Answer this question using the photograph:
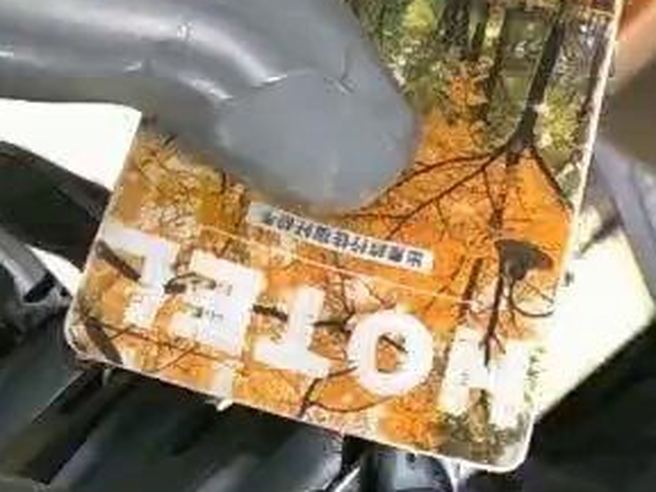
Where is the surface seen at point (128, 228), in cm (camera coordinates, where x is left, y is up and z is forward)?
(2.4, 0.2, 12.0)

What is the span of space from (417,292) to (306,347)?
0.015 metres

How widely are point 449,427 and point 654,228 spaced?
47.9 cm

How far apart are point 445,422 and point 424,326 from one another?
0.012 meters

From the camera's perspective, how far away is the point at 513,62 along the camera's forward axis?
0.406ft

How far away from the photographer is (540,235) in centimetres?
12.0

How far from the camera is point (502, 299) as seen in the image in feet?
0.390

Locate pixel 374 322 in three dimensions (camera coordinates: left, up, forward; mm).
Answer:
(-6, -9, 118)

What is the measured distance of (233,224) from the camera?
0.393 feet

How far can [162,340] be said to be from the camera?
118mm

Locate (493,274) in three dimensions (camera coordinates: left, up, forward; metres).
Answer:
(-0.020, -0.004, 0.119)

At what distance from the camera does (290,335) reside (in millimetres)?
118

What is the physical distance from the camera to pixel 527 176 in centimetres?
12.1

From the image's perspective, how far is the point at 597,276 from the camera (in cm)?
58.1

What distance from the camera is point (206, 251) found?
119 millimetres
